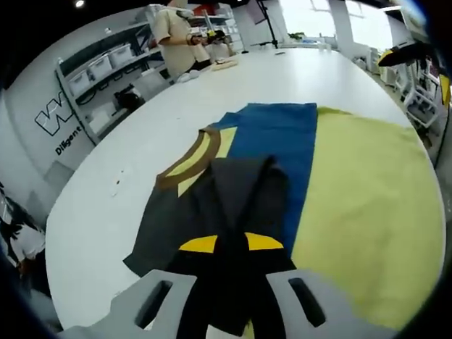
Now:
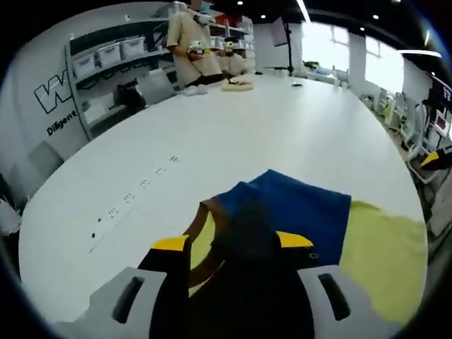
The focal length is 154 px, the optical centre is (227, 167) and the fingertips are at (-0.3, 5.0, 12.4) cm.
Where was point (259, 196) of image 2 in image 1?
[241, 117]
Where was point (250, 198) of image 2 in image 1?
[234, 119]
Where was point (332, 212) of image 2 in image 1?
[300, 115]
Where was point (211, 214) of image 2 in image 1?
[207, 134]
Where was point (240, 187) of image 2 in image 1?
[226, 116]
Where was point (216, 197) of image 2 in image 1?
[211, 125]
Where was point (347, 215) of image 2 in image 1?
[314, 115]
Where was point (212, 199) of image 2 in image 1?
[208, 126]
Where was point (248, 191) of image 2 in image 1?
[232, 116]
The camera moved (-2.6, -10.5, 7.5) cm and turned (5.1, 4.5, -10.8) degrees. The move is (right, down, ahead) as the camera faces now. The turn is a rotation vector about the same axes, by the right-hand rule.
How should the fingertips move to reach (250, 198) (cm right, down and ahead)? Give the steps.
In image 1: (234, 119)
Lens distortion: small
Corrected for the turn = (234, 119) rotated by (-5.1, -4.5, 10.8) degrees = (229, 135)
Parallax in y = 135 − 198 = -63 px
Pixels from centre = 135 − 167 = -32 px
Depth = (focal length × move down − pixels from centre × move ahead) / parallax = (154 × (-10.5) − (-32) × 7.5) / (-63) = (-1617 − (-240)) / (-63) = -1377 / (-63) = 21.9 cm
Right of the camera = (x − centre x) × depth / focal length = (250 − 227) × 21.9 / 154 = 3.3 cm
Down from the camera = (y − centre y) × depth / focal length = (198 − 167) × 21.9 / 154 = 4.4 cm
Offset = (right, down, depth) − fingertips = (3.3, 4.4, 21.9) − (-0.3, 5.0, 12.4) = (3.6, -0.6, 9.5) cm
Between the fingers? no
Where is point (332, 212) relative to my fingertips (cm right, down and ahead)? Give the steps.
In image 1: (300, 115)
Lens distortion: too large to triangulate
Estimated depth ≈ 17.0 cm
Right of the camera ≈ 14.4 cm
Down from the camera ≈ 6.3 cm
Offset = (right, down, depth) − fingertips = (14.4, 6.3, 17.0) − (-0.3, 5.0, 12.4) = (14.7, 1.3, 4.6) cm
Between the fingers? no
